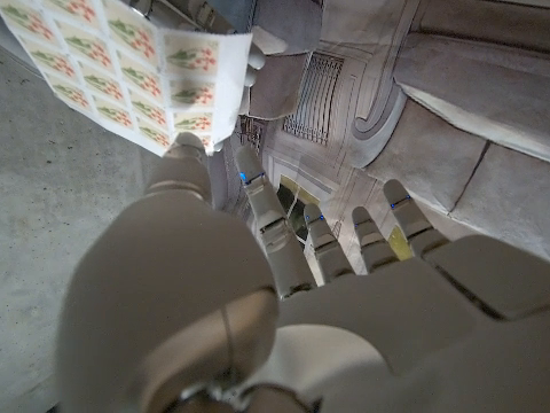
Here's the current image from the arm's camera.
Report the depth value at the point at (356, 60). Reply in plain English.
That's 19.4 in.
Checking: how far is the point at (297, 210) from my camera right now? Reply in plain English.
27.6 in, roughly.
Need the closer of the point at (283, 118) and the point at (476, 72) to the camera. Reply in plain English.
Pretty sure it's the point at (476, 72).
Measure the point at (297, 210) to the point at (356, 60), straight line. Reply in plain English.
Around 14.0 in, point to point.
